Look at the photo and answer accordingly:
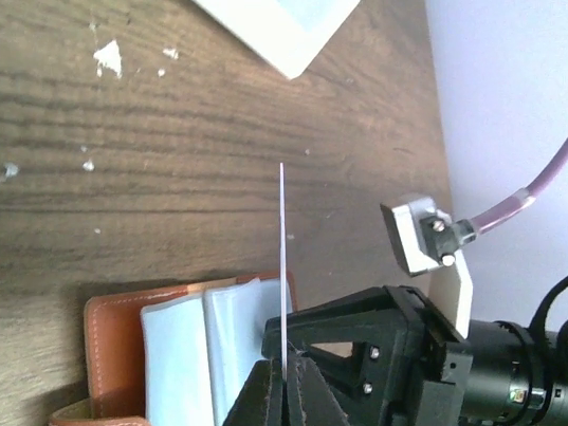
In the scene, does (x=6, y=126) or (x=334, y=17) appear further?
(x=334, y=17)

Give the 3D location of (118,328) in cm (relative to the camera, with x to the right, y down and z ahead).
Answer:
(-7.4, 5.2, 18.2)

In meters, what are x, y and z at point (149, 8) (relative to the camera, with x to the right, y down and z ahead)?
(-0.075, -0.114, 0.234)

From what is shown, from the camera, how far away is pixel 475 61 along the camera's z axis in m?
0.724

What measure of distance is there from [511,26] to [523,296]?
0.447 meters

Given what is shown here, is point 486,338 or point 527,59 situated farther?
point 527,59

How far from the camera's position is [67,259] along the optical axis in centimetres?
17.7

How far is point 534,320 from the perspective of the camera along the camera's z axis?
24.4 cm

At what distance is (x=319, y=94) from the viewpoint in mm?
380

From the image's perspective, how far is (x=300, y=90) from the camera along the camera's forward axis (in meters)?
0.353

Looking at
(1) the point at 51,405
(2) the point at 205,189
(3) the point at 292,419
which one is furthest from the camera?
(2) the point at 205,189

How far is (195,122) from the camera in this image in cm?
25.0

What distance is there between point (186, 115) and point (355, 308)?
0.506 ft

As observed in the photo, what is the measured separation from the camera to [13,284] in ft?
0.520

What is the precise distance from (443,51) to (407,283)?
478mm

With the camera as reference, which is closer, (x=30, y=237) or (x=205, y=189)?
(x=30, y=237)

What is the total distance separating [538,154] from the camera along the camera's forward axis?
2.192 feet

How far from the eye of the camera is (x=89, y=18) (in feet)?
0.666

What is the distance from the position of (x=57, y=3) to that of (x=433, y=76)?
0.636 m

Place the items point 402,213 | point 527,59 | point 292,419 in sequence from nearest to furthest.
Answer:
point 292,419 → point 402,213 → point 527,59

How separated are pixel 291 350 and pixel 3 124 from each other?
17.6 cm

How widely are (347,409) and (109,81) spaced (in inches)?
8.34

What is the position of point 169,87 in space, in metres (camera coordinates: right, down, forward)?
(-0.065, -0.071, 0.238)
